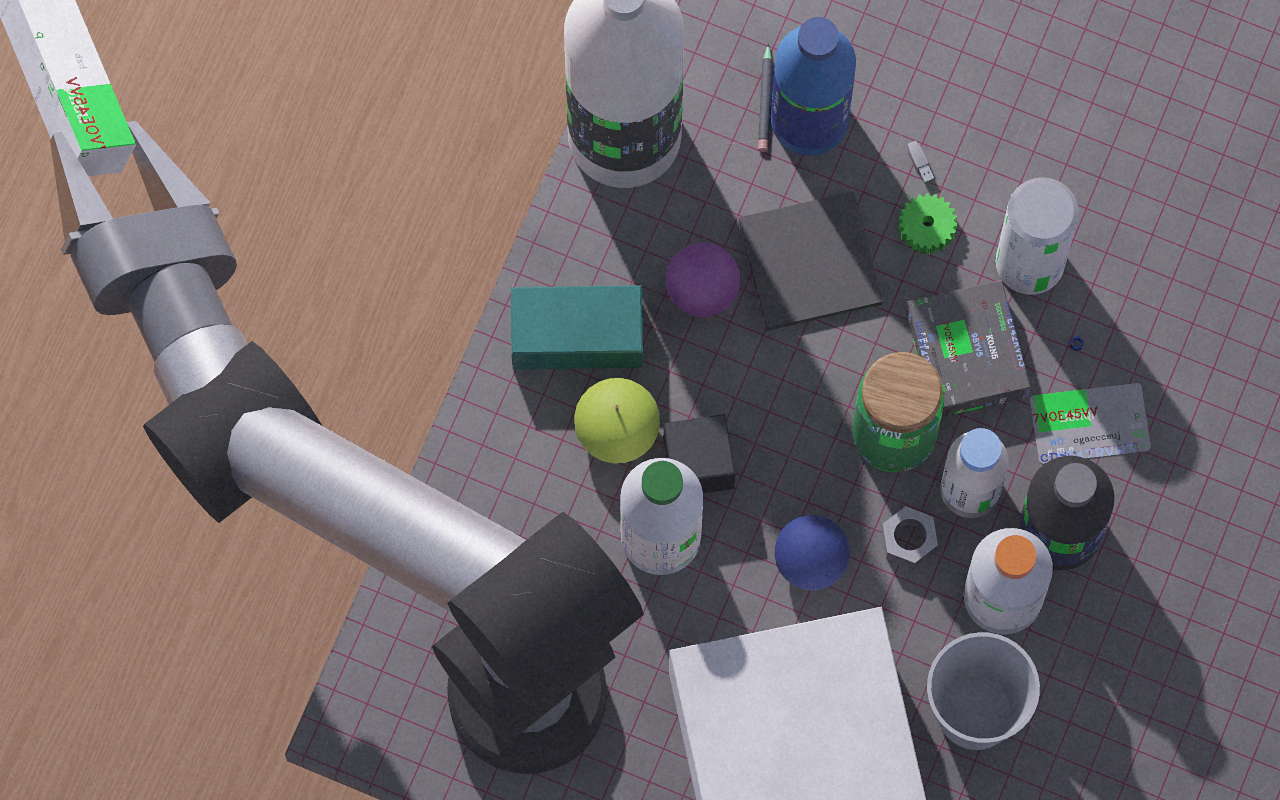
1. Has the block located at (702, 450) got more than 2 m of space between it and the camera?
Yep.
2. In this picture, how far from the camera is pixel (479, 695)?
3.57 m.
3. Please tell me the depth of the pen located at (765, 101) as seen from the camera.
3.89 m.
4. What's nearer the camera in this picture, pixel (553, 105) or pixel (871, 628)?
Pixel (871, 628).
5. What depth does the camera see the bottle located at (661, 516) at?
3.67 m.
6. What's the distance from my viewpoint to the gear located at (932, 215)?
3.85 m.
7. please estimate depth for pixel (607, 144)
3.78 m.
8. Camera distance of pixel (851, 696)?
3.69 m.
